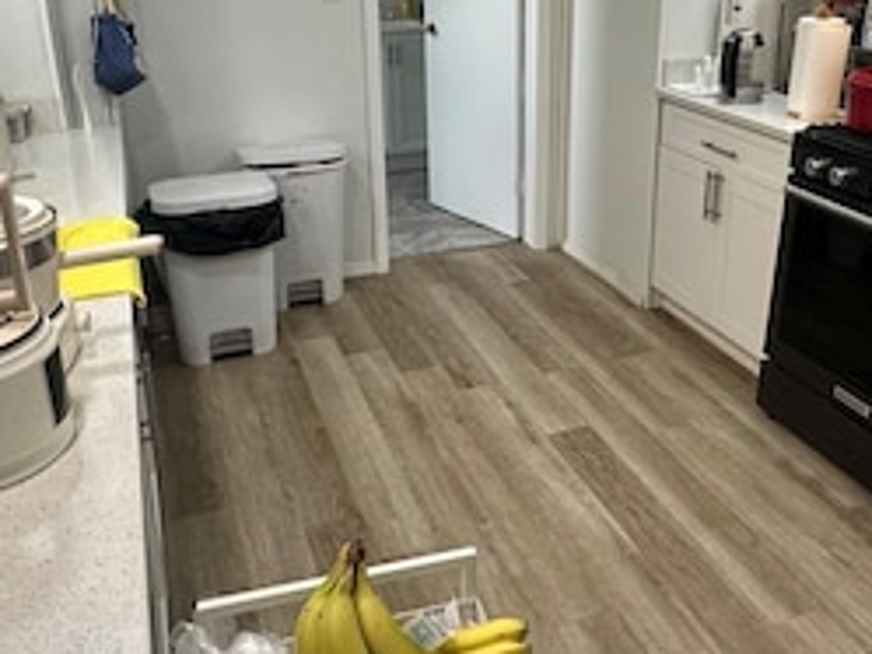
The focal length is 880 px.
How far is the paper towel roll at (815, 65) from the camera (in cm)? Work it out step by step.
Edges: (824, 6), (808, 124)
Actual span ≈ 35.0 cm
Span in the image = √((824 − 808)² + (124 − 6)²) = 119 px
Depth = focal length × actual span ÷ span in the image = 880 × 35.0 ÷ 119 = 258.8 cm
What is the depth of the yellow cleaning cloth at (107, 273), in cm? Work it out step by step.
Edges: (58, 274), (143, 274)
Actual span ≈ 16.1 cm
Span in the image = 143 − 58 = 85 px
Depth = focal length × actual span ÷ span in the image = 880 × 16.1 ÷ 85 = 166.7 cm
